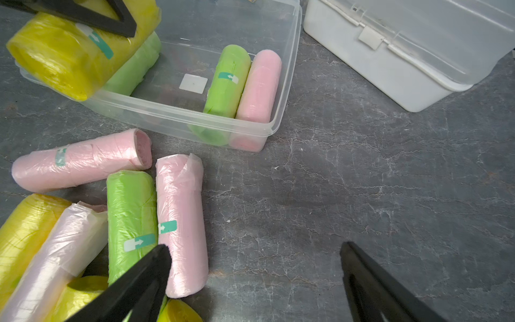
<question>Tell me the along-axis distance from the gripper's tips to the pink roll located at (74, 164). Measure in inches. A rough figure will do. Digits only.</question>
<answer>5</answer>
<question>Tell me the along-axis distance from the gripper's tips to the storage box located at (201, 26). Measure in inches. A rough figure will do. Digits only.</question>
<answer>14</answer>
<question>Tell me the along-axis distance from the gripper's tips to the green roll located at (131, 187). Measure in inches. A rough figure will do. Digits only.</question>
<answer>4</answer>
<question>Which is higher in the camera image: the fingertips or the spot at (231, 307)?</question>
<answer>the fingertips</answer>
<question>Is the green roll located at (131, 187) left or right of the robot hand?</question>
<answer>left</answer>
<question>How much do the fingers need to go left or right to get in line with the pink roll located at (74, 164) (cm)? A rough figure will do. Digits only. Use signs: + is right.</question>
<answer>-21</answer>
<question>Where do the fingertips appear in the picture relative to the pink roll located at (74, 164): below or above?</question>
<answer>below</answer>
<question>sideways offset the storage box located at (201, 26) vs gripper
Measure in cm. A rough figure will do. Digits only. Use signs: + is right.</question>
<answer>-11</answer>
